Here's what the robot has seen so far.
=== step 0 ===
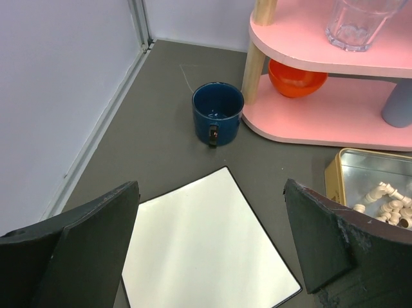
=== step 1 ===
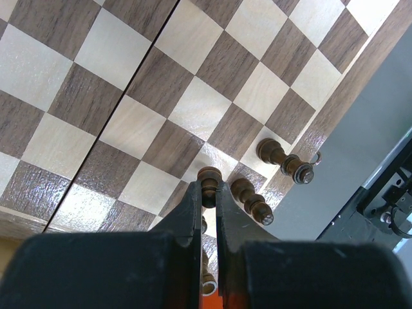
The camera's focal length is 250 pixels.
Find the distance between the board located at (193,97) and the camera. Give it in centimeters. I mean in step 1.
15
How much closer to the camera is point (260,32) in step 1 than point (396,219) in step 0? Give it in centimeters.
24
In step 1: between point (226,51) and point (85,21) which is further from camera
point (226,51)
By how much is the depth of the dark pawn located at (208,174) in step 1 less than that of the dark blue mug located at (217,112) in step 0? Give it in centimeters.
34
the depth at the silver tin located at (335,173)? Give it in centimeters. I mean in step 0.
41
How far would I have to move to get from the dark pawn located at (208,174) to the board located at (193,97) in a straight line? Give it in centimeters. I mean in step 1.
5
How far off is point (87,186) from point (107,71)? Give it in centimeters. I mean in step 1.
7
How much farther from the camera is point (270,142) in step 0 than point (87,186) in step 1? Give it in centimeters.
33
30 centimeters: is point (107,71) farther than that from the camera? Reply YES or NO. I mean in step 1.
NO
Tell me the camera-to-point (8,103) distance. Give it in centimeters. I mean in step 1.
13
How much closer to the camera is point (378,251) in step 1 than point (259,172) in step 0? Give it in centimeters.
42
